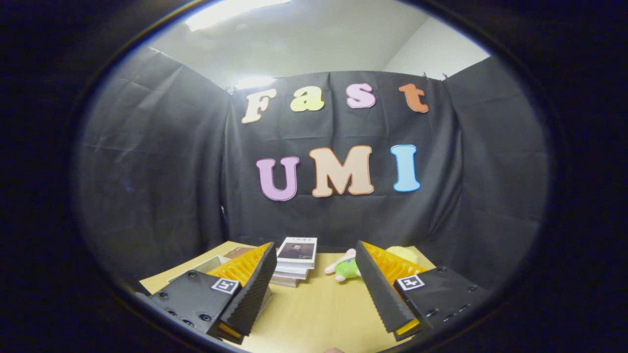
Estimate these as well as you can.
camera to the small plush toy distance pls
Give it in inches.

The small plush toy sits 20.4in from the camera.

